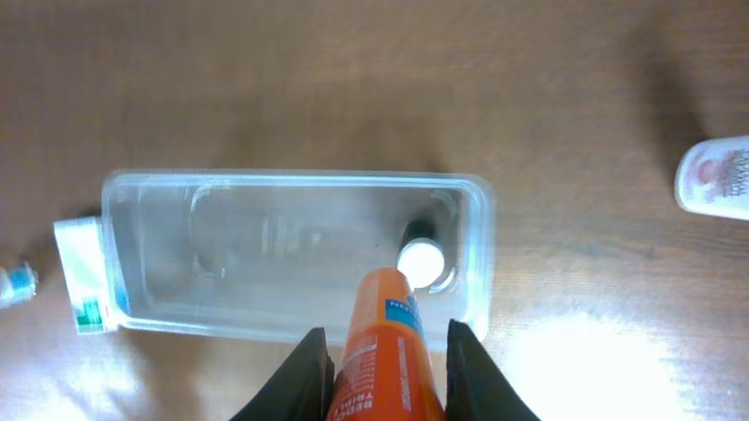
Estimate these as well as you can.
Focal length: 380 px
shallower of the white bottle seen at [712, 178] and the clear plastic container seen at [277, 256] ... white bottle
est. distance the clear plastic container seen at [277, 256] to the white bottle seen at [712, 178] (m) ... 0.396
